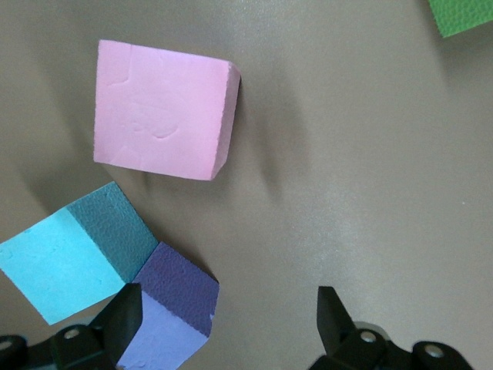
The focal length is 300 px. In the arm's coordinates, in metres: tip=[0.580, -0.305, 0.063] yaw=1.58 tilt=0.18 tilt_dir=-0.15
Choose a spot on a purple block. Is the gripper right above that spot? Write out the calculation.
Purple block: pixel (173, 316)
Spot straight below the gripper: (238, 245)
Offset right in the picture ≈ -0.037 m
Offset up in the picture ≈ -0.020 m
Picture right, in the arm's axes = (cos(yaw), sin(yaw)) = (cos(1.58), sin(1.58)) = (-0.009, 1.000)
Picture up, in the arm's axes = (-sin(yaw), cos(yaw)) = (-1.000, -0.009)
Move = offset right × picture right + offset up × picture up = -0.037 × (-0.009, 1.000) + (-0.020) × (-1.000, -0.009) = (0.020, -0.037) m
Target = tip + move = (0.580, -0.305) + (0.020, -0.037) = (0.600, -0.342) m
Length of the move = √(0.020² + (-0.037)²) = 0.042 m
Lined up (within 0.02 m)? 0.042 ≥ 0.02, so no
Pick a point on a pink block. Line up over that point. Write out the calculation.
Pink block: pixel (162, 119)
Spot straight below the gripper: (238, 245)
Offset right in the picture ≈ -0.031 m
Offset up in the picture ≈ 0.098 m
Picture right, in the arm's axes = (cos(yaw), sin(yaw)) = (cos(1.58), sin(1.58)) = (-0.009, 1.000)
Picture up, in the arm's axes = (-sin(yaw), cos(yaw)) = (-1.000, -0.009)
Move = offset right × picture right + offset up × picture up = -0.031 × (-0.009, 1.000) + 0.098 × (-1.000, -0.009) = (-0.098, -0.032) m
Target = tip + move = (0.580, -0.305) + (-0.098, -0.032) = (0.482, -0.337) m
Length of the move = √((-0.098)² + (-0.032)²) = 0.103 m
Lined up before moving (within 0.02 m)? 0.103 ≥ 0.02, so no
